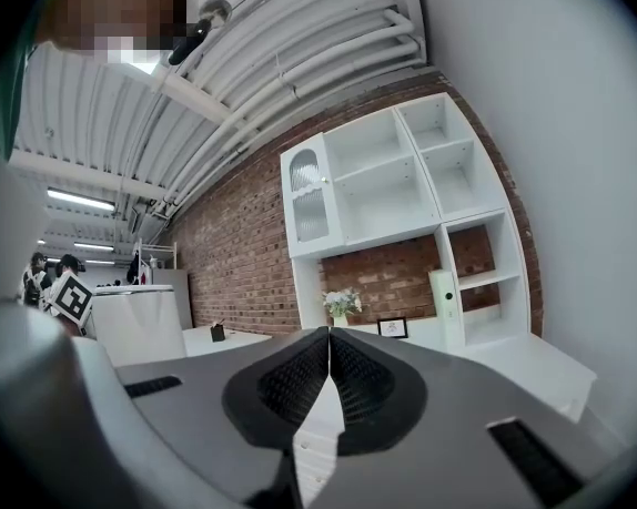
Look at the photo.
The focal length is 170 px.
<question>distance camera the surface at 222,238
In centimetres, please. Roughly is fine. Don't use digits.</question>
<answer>one hundred seventy-nine centimetres</answer>
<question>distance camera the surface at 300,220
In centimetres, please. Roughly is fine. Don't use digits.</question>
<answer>eighty-six centimetres</answer>
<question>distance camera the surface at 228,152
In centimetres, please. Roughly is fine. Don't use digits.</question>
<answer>one hundred sixty-one centimetres</answer>
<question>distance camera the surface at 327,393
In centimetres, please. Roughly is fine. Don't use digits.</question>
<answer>fifty centimetres</answer>
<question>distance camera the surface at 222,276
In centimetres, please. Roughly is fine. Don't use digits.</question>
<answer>one hundred seventy-five centimetres</answer>
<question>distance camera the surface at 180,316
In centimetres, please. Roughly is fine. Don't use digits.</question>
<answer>one hundred ninety-three centimetres</answer>
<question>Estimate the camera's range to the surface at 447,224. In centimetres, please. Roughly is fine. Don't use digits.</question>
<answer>fifty-three centimetres</answer>
